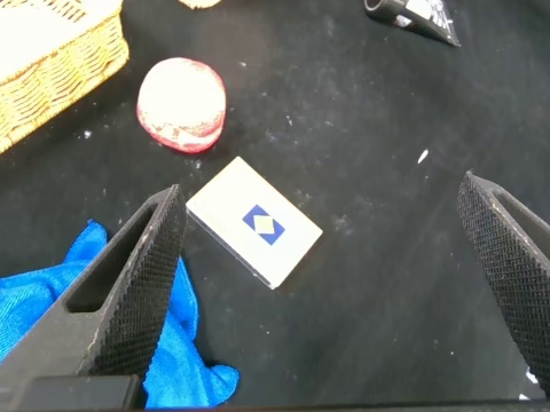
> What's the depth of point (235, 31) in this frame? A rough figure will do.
Around 38 centimeters.
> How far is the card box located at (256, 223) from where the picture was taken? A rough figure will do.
Roughly 30 centimeters.
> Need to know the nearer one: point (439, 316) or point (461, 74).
Point (439, 316) is closest.
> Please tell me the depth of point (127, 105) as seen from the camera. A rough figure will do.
The camera is 33 centimeters from point (127, 105).
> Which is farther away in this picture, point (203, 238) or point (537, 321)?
Farther: point (203, 238)
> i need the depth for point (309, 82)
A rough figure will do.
Approximately 38 centimeters.
